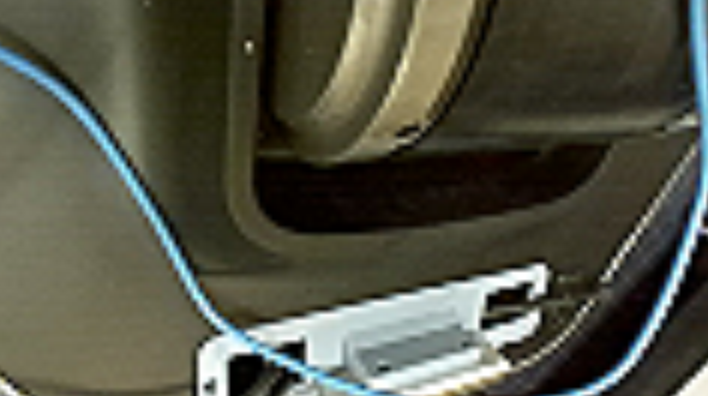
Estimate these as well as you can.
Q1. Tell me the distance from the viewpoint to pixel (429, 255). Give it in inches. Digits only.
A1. 11.0

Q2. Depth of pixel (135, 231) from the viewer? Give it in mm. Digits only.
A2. 202

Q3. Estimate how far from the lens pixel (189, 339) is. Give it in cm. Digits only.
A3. 23.0

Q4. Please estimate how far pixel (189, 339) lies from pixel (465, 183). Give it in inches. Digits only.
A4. 6.2

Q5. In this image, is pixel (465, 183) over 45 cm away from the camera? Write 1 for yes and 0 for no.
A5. 0

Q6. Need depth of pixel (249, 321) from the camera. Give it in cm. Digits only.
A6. 24.2

